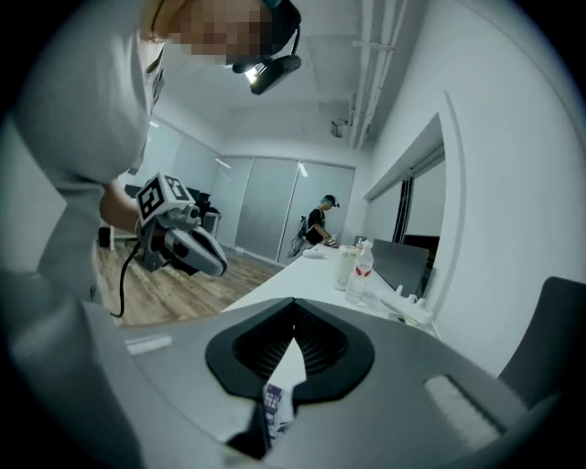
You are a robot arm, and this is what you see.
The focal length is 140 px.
In terms of distance to the camera, between the surface at <244, 176> and the surface at <414, 230> the larger belongs to the surface at <244, 176>.
The estimated depth of the surface at <412, 160> from the camera is 3 feet.
By my estimate, the surface at <316, 122> is 8 feet from the camera.
The z-distance from the camera to the surface at <285, 158> is 9 feet.
The distance of the surface at <244, 176> from the surface at <178, 163> is about 5 feet.
The surface at <412, 160> and the surface at <314, 142> sit about 7 feet from each other.
The distance between the lens and the surface at <314, 142> is 9 feet.
Along the camera's viewing axis, the surface at <178, 163> is 7 feet out.
